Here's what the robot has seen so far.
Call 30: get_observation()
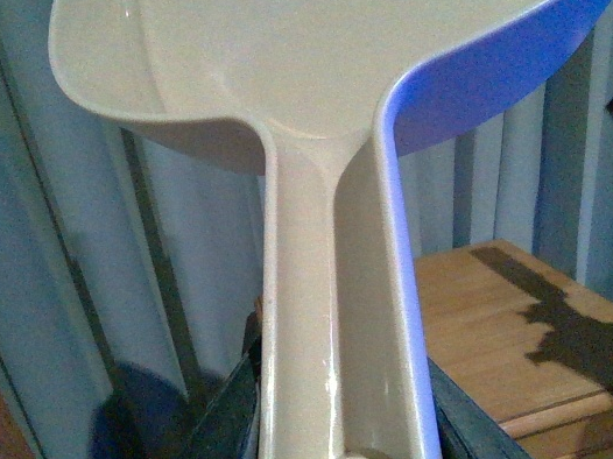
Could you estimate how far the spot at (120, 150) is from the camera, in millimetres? 708
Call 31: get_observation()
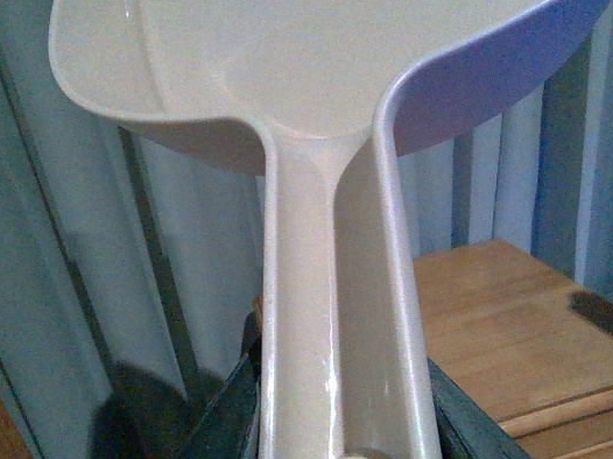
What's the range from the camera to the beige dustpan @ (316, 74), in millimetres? 193
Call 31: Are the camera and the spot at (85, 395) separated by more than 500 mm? Yes.
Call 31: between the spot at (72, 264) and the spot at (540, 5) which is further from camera spot at (72, 264)
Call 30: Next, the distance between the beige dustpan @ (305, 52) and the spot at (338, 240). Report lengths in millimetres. 123
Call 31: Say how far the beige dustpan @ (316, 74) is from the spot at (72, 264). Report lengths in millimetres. 659
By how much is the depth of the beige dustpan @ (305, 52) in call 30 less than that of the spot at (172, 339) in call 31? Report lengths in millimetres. 612
